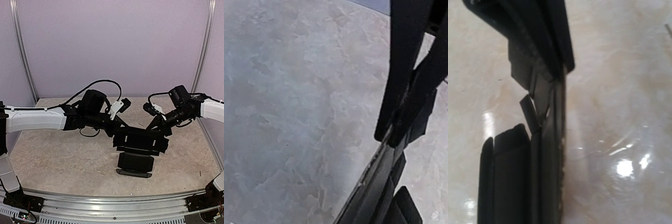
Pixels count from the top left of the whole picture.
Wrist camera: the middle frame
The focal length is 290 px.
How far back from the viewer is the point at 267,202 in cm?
27.7

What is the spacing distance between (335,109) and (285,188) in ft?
0.399

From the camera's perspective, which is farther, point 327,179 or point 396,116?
point 327,179

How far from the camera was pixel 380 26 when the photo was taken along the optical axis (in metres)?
0.501

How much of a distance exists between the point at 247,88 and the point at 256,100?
0.021 metres

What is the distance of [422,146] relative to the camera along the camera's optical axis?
1.201 ft

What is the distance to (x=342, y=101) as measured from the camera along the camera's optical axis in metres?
0.376

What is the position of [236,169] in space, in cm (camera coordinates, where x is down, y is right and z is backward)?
(5.9, -10.3, -28.8)

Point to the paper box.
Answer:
[378, 208]

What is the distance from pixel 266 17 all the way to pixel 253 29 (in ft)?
0.127

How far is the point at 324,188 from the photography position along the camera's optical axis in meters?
0.300

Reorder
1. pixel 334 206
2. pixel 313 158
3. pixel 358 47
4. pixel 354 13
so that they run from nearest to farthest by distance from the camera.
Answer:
pixel 334 206, pixel 313 158, pixel 358 47, pixel 354 13

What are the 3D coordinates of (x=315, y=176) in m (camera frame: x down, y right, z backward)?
(0.068, -0.022, -0.307)

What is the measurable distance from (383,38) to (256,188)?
1.062 feet

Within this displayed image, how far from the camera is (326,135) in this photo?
34.1 cm

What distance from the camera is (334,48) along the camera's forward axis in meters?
0.434

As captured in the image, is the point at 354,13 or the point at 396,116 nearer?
the point at 396,116

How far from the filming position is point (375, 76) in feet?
1.377
